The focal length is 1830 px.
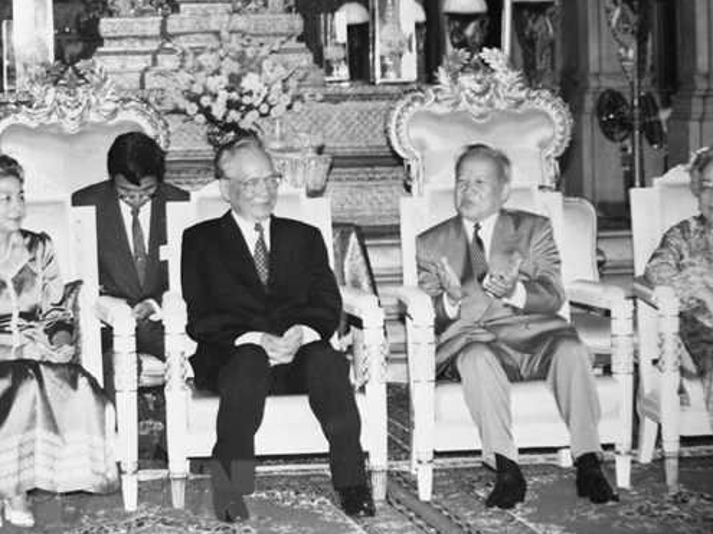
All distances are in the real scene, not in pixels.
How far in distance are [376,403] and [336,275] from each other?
102cm

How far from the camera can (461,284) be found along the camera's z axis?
6.30 metres

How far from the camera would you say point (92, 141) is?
23.8 ft

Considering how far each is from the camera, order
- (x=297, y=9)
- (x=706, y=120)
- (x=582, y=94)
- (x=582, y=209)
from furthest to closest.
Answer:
(x=297, y=9)
(x=582, y=94)
(x=706, y=120)
(x=582, y=209)

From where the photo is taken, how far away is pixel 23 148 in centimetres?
721

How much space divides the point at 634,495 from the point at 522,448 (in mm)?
516

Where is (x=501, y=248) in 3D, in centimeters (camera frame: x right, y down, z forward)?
(50, -6, 631)

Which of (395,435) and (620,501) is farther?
(395,435)

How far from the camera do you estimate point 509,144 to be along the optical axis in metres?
7.27

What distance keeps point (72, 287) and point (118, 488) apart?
74 centimetres

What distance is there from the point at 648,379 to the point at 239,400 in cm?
150

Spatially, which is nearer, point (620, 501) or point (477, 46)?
point (620, 501)

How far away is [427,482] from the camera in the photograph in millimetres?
5922

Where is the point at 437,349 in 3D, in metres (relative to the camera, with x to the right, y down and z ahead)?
(0.27, 0.28, 6.21)

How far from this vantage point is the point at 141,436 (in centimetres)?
707

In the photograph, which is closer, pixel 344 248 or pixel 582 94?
pixel 344 248

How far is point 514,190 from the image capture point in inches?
263

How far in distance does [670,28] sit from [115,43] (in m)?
6.82

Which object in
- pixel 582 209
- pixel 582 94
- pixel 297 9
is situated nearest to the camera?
pixel 582 209

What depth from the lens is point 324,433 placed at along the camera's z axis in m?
5.77

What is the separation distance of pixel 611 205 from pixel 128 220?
7.20 m

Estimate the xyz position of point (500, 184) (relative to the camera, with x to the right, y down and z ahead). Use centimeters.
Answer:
(49, -28, 629)

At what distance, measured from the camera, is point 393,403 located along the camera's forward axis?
7703 mm
